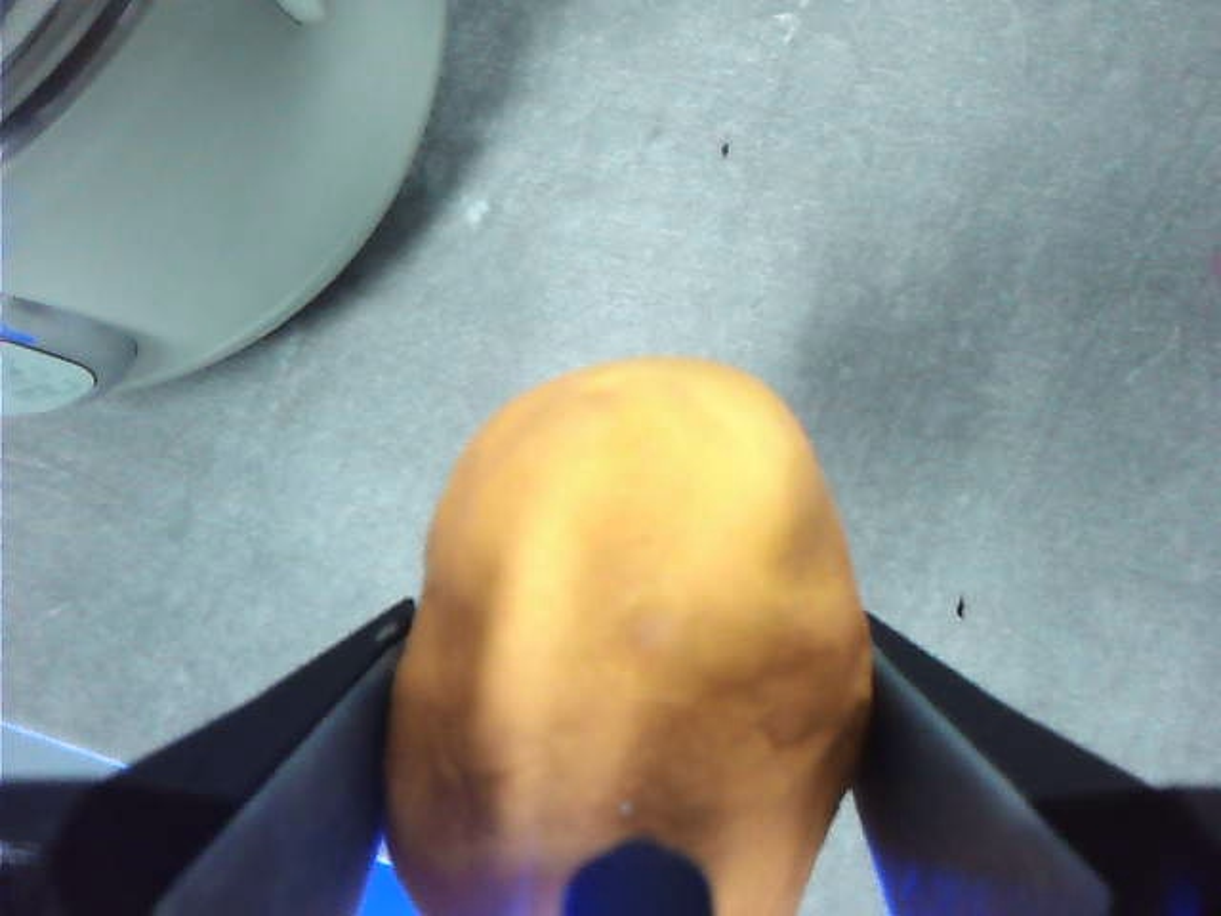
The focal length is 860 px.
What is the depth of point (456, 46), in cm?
30.5
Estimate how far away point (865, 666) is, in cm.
10.5
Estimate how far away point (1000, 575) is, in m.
0.27
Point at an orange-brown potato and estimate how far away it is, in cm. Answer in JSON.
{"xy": [638, 659], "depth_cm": 8.5}
